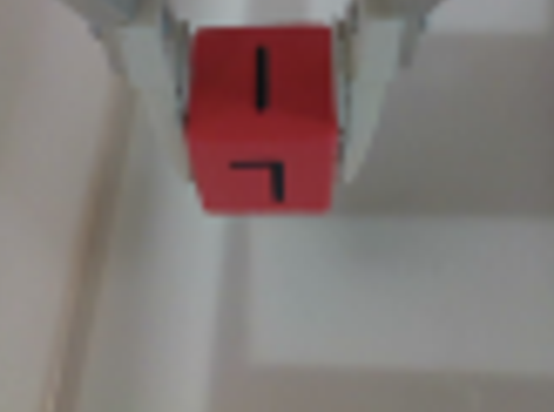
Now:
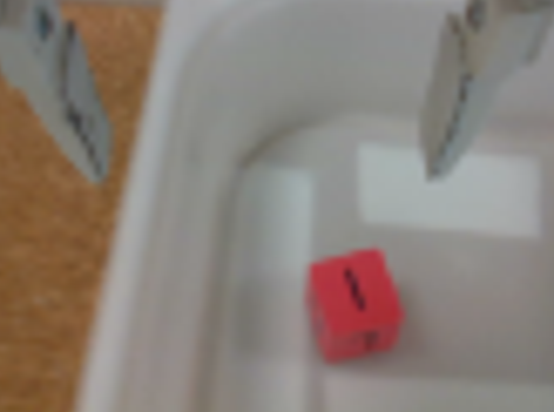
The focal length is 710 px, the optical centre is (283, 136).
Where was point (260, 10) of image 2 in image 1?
out of view
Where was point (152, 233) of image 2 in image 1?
out of view
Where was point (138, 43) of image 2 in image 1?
out of view
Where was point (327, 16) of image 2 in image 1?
out of view
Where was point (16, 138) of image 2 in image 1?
out of view
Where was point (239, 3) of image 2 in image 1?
out of view
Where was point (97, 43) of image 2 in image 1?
out of view
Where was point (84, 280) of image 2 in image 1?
out of view
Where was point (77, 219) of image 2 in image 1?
out of view
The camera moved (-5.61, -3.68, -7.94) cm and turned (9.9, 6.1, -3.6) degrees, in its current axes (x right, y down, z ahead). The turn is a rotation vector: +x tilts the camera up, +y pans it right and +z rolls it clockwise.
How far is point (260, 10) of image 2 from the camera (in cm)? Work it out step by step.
Match in image 1: out of view, so can't triangulate
Estimated depth ~ 31.6 cm
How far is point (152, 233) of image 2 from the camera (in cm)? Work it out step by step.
Match in image 1: out of view, so can't triangulate
Estimated depth ~ 25.7 cm
